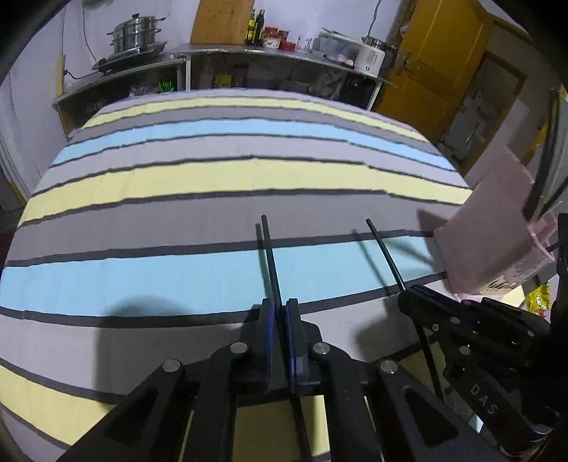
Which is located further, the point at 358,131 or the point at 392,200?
the point at 358,131

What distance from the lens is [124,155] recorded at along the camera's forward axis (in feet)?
0.605

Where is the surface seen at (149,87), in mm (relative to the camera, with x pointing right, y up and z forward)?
(-617, 757, 671)

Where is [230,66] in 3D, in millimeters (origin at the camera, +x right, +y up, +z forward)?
(-297, 1060, 913)

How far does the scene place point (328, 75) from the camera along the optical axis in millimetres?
1017

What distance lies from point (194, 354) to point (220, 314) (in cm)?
3.1

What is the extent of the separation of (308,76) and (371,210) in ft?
4.588

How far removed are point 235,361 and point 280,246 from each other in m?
0.099

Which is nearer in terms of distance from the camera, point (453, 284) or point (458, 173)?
point (453, 284)

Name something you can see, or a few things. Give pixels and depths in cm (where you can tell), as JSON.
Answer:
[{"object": "cloth", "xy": [212, 177], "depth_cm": 18.6}, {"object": "metal counter", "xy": [272, 51]}, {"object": "black chopstick", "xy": [270, 259], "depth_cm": 15.1}, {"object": "steel pot", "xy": [135, 34]}, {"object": "yellow door", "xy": [440, 60]}]

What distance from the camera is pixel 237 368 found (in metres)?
0.072

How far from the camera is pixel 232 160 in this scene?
203 millimetres

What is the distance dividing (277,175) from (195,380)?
18.3 centimetres

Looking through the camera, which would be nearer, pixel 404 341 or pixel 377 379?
pixel 377 379

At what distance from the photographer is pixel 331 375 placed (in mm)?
64

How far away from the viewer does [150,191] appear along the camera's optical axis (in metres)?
0.165

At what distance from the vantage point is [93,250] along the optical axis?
12.5 centimetres

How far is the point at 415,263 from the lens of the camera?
0.582ft
